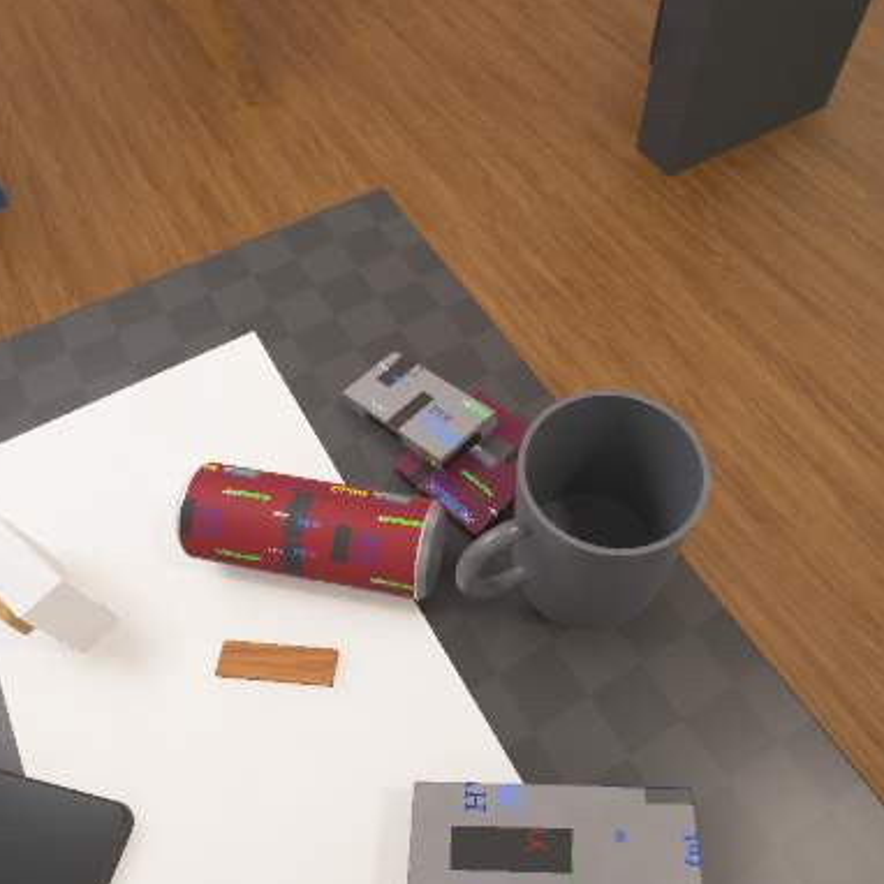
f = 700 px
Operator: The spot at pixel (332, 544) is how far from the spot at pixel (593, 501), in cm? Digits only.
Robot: 15.4
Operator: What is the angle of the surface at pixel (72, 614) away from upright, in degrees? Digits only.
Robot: 0
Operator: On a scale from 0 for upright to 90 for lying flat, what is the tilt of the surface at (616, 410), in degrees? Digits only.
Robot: 0
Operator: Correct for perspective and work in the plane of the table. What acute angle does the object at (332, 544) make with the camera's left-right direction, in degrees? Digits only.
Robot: 13
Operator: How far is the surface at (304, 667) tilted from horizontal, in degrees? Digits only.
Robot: 0
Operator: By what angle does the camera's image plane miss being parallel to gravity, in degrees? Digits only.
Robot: 57
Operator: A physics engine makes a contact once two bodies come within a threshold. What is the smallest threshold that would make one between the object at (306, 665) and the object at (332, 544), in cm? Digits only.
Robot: 3.2
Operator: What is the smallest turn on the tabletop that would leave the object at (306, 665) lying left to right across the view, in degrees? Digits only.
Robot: 7
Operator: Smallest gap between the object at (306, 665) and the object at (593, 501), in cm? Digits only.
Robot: 7.6
